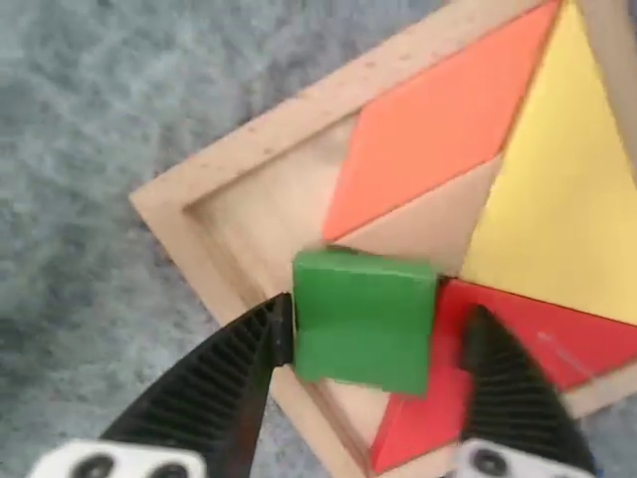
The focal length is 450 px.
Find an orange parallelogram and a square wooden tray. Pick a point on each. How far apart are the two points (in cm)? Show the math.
Orange parallelogram: pixel (438, 130), depth ~ 11.0 cm
Square wooden tray: pixel (200, 190), depth ~ 11.6 cm
Offset across the image ~ 6.1 cm
Depth offset = 11.6 - 11.0 = 0.6 cm
Total distance = sqrt(offset across the image**2 + depth offset**2) = sqrt(6.1**2 + 0.6**2) = 6.1 cm
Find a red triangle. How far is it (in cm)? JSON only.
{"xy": [528, 323], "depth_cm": 12.7}
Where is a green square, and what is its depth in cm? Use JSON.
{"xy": [363, 319], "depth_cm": 11.8}
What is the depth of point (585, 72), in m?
0.10
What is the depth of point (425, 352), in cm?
11.7
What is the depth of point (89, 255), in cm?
12.7
